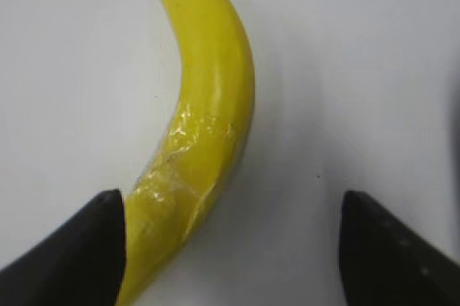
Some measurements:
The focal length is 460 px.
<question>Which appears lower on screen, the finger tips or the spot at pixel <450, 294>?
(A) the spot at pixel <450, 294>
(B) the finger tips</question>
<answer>A</answer>
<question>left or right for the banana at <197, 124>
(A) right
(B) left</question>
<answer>B</answer>
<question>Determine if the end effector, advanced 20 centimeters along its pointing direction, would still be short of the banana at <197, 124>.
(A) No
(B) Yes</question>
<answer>A</answer>
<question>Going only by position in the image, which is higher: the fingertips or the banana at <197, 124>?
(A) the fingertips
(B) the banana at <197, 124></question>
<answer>B</answer>
